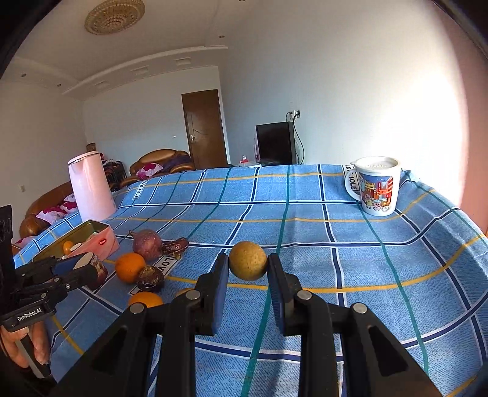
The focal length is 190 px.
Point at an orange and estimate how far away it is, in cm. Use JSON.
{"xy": [129, 264], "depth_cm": 20.6}
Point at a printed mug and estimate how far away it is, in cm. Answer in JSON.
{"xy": [378, 174], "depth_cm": 25.3}
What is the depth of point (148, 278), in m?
0.19
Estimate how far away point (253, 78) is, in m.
2.16
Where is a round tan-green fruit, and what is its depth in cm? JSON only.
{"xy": [246, 256], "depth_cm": 11.0}
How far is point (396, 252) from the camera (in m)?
0.19
